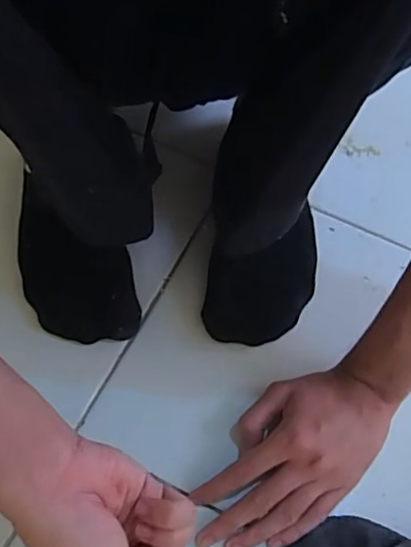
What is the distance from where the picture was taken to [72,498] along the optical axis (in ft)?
0.912

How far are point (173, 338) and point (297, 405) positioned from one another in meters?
0.128

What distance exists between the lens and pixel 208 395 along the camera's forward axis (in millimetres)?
477

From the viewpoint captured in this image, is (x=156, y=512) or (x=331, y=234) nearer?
(x=156, y=512)

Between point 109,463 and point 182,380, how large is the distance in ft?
0.613

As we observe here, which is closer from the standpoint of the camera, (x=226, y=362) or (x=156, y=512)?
(x=156, y=512)

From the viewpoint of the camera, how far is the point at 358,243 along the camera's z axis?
0.560 meters

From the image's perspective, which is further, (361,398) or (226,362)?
(226,362)

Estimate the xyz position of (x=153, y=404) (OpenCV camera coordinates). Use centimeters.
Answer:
(-4.3, 10.9, 47.0)

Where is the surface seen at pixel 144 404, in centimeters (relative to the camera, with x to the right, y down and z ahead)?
(-5.1, 10.9, 46.9)

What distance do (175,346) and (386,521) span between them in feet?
0.726

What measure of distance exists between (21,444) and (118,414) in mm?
189

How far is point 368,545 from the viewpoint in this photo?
402mm

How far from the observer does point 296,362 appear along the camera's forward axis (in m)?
0.486

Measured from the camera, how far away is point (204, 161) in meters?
0.582

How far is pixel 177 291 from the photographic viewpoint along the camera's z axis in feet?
1.698

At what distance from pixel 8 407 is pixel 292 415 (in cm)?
21.8

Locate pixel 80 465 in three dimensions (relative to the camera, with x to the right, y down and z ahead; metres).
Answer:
(-0.065, 0.099, 0.287)

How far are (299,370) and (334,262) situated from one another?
0.112 meters

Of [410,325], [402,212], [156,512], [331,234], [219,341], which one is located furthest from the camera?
[402,212]

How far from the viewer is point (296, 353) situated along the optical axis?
48.9 cm

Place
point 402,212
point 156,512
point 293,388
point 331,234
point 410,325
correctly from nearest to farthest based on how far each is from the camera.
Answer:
point 156,512 → point 410,325 → point 293,388 → point 331,234 → point 402,212

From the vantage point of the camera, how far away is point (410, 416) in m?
0.478
